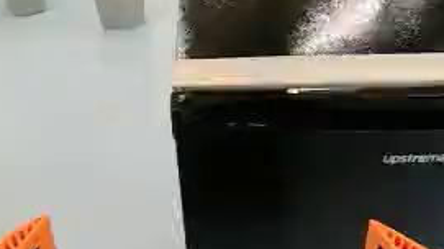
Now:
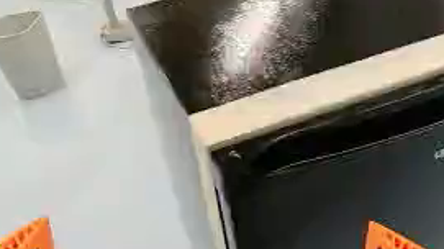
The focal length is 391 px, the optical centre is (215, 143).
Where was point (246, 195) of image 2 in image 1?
[197, 137]
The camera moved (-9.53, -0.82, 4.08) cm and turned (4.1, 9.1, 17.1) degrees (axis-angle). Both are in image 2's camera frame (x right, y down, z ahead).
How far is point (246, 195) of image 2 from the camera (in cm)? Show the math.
Match in image 1: (197, 137)
Lens distortion: small
Without the rotation = (197, 137) rotated by (-4.1, -9.1, -17.1) degrees = (138, 180)
Parallax in x = 138 - 246 = -108 px
Pixels from centre = 138 - 215 = -77 px
Depth = (focal length · move right - pixels from centre · move ahead) / parallax = (391 · (-9.53) - (-77) · 4.08) / (-108) = (-3726.23 - (-314.16)) / (-108) = -3412.07 / (-108) = 31.6 cm
